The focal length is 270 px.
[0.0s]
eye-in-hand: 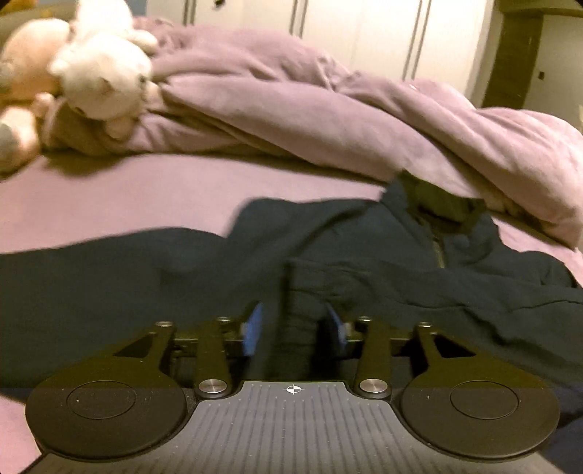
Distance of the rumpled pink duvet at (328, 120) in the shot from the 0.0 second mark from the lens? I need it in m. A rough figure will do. approx. 0.39 meters
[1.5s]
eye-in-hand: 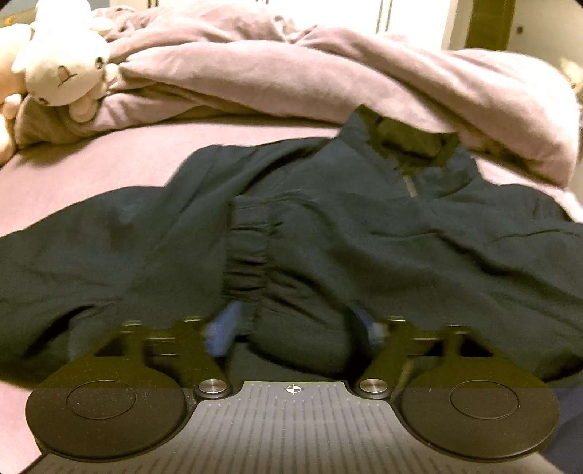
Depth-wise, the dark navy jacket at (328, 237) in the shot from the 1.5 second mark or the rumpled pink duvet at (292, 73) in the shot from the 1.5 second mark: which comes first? the dark navy jacket
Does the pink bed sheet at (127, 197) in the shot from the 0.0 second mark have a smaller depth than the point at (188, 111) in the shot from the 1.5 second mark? yes
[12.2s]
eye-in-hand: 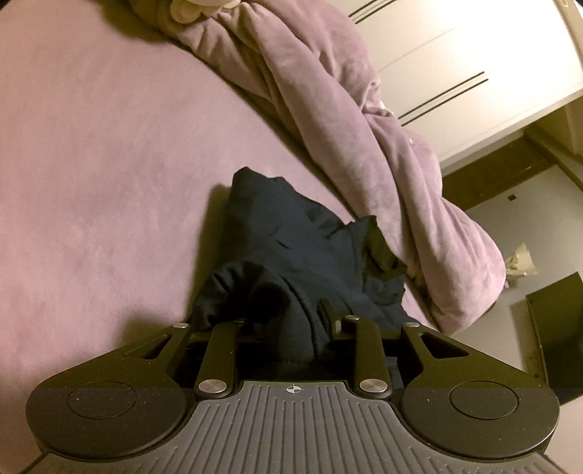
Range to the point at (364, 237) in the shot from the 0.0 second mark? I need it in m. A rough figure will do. approx. 0.26 meters
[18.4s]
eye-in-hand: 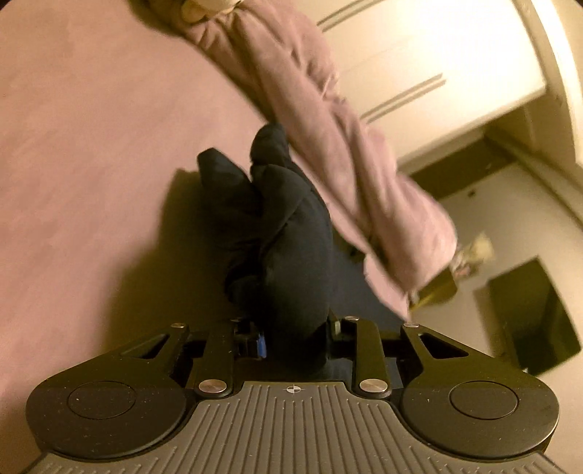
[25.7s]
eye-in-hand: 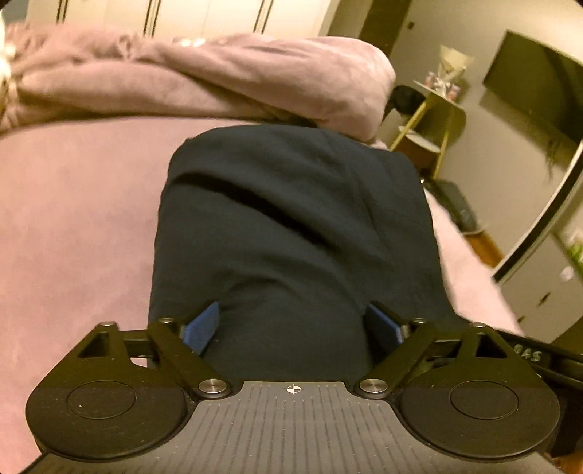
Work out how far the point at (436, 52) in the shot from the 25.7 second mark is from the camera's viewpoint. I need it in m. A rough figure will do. approx. 1.78 meters
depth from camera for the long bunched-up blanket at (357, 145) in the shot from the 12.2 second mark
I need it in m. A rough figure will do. approx. 0.46 meters
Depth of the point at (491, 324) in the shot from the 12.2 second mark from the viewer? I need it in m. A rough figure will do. approx. 1.71 meters
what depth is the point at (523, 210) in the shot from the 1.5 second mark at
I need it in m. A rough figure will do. approx. 0.24 meters
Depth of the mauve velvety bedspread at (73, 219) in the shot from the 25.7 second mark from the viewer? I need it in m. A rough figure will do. approx. 0.27 meters
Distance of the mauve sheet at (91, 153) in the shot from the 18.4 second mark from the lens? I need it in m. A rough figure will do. approx. 0.20 meters
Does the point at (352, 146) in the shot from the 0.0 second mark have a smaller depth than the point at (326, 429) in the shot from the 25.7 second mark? no
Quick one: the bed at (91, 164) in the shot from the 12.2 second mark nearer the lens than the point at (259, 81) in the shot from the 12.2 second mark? yes
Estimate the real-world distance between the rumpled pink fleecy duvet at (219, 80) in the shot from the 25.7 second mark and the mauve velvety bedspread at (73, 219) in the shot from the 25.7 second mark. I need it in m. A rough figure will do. approx. 0.44 meters
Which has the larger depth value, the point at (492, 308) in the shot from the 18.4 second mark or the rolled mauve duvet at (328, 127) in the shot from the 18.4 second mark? the point at (492, 308) in the shot from the 18.4 second mark
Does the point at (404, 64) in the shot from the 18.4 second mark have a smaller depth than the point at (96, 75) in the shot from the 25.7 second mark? no
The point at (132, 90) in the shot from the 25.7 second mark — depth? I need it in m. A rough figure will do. approx. 0.46 meters
